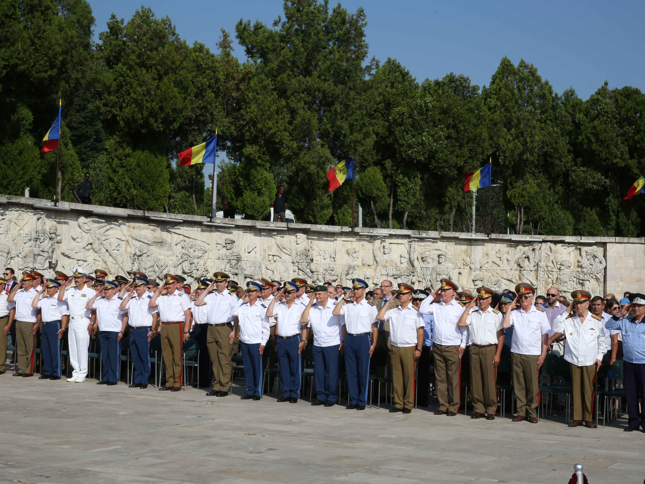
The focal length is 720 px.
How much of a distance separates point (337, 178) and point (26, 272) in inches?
533

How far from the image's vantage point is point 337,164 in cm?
2929

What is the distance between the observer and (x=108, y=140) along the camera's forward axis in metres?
27.1

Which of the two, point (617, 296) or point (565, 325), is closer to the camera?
point (565, 325)

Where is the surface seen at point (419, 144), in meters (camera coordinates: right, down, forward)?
(4.82, -4.86, 35.87)

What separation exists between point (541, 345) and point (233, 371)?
704 cm

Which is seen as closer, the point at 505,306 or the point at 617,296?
the point at 505,306

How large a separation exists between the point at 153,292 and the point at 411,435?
638cm

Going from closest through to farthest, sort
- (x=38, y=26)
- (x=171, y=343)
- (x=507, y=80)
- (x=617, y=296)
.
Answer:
(x=171, y=343)
(x=38, y=26)
(x=617, y=296)
(x=507, y=80)

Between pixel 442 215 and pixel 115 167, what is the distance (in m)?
18.1

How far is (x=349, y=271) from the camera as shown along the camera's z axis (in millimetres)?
27331

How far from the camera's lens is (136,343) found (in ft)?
43.9

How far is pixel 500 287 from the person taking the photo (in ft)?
98.7

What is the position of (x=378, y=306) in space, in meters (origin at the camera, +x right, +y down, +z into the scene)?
(1.14, 1.31, 14.67)

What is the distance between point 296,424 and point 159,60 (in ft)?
66.0

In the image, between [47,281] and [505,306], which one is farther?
[47,281]

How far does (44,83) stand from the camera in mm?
25148

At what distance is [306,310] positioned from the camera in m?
12.2

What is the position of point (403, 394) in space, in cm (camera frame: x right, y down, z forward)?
(129, 243, 1147)

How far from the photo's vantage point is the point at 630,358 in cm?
1018

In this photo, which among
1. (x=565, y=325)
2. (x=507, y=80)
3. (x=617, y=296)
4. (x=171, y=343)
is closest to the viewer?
(x=565, y=325)

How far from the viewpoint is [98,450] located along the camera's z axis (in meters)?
8.04

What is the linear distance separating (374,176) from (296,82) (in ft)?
21.8
